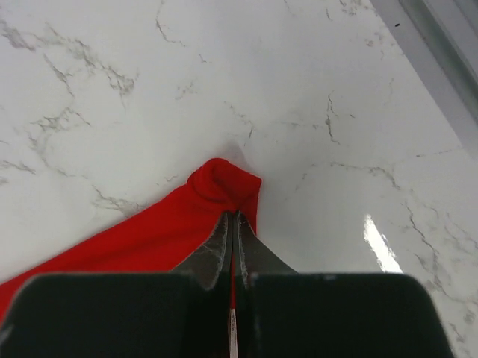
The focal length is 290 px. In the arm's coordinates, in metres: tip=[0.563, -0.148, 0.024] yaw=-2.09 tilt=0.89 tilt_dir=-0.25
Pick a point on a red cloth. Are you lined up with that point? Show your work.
Red cloth: pixel (150, 242)
Where the gripper would land if lowered straight down: (238, 218)
Error right in the picture ≈ -0.054 m
Error up in the picture ≈ -0.016 m
Picture right, in the arm's axes = (cos(yaw), sin(yaw)) = (cos(-2.09), sin(-2.09)) = (-0.496, -0.868)
Picture up, in the arm's axes = (-sin(yaw), cos(yaw)) = (0.868, -0.496)
Move = error right × picture right + error up × picture up = -0.054 × (-0.496, -0.868) + (-0.016) × (0.868, -0.496) = (0.013, 0.055) m
Target = tip + move = (0.563, -0.148) + (0.013, 0.055) = (0.576, -0.093) m
Distance to move = √(0.013² + 0.055²) = 0.057 m
Lined up (within 0.02 m)? 0.057 ≥ 0.02, so no
